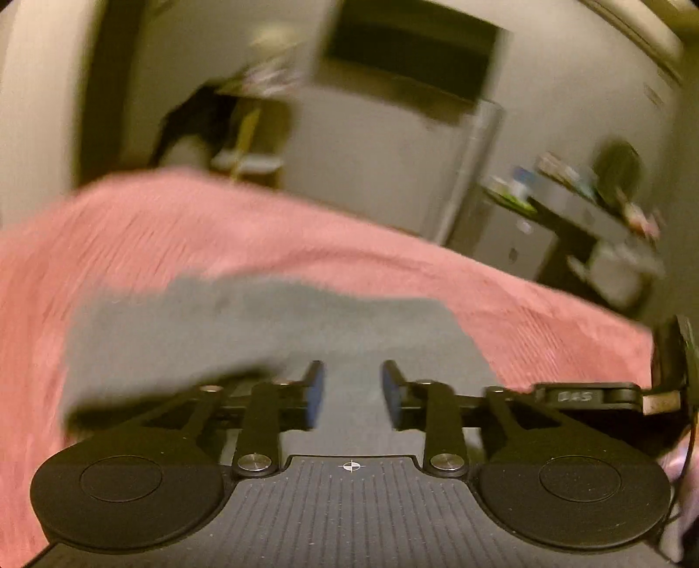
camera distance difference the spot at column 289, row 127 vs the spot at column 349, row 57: 0.9 ft
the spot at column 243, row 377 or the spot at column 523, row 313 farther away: The spot at column 523, row 313
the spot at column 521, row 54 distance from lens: 4.4 ft
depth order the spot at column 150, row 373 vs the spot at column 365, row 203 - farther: The spot at column 365, row 203
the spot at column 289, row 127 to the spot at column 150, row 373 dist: 6.3 ft
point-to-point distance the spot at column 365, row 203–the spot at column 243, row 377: 6.2 ft
